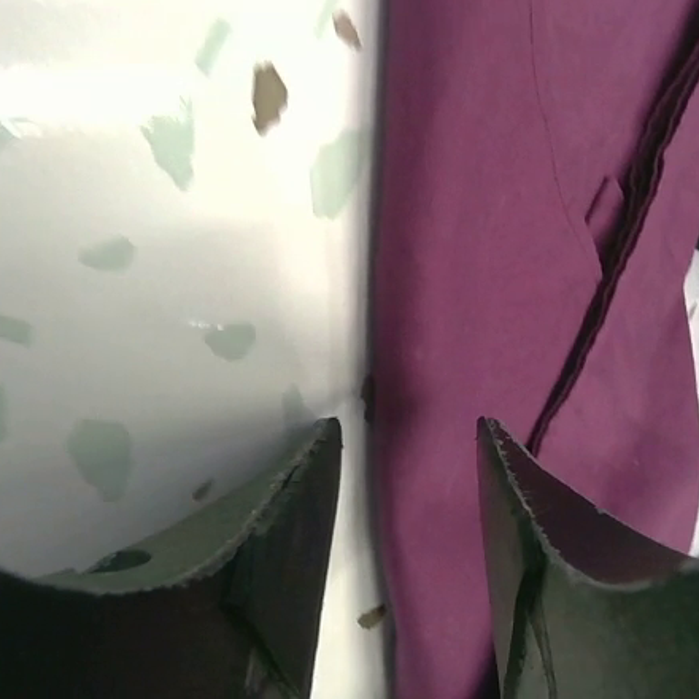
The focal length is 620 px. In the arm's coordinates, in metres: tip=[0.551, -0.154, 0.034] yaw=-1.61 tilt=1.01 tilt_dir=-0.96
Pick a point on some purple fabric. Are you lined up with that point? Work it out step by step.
Purple fabric: at (548, 56)
Spot straight below the gripper: (358, 406)
Error right in the picture ~ 0.078 m
Error up in the picture ~ 0.089 m
Picture right, in the arm's axes = (cos(yaw), sin(yaw)) = (cos(-1.61), sin(-1.61)) = (-0.039, -0.999)
Picture up, in the arm's axes = (-sin(yaw), cos(yaw)) = (0.999, -0.039)
Move = error right * picture right + error up * picture up = 0.078 * (-0.039, -0.999) + 0.089 * (0.999, -0.039) = (0.086, -0.081) m
Goal = tip + move = (0.551, -0.154) + (0.086, -0.081) = (0.637, -0.235) m
Length of the move = sqrt(0.086**2 + (-0.081)**2) = 0.118 m
Lined up (within 0.02 m)? 0.118 >= 0.02, so no
